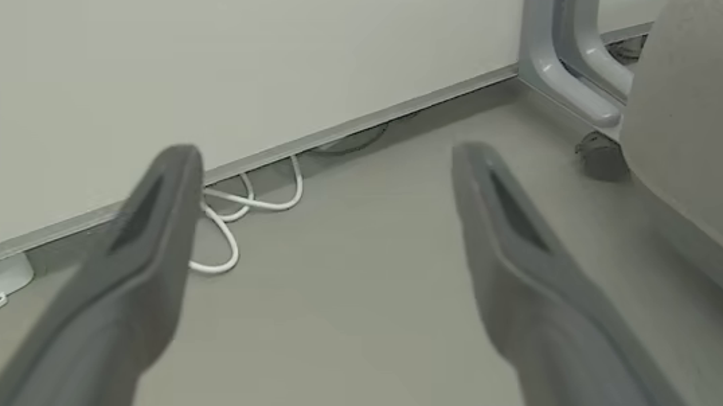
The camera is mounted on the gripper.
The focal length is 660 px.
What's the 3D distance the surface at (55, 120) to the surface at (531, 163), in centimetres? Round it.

55 centimetres.

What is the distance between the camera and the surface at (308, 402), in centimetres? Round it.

62 centimetres.

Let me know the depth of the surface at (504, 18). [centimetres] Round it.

81 centimetres.

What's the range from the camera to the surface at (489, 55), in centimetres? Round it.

83 centimetres.

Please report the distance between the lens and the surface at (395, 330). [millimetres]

671 millimetres.

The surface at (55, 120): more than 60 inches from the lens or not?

No.

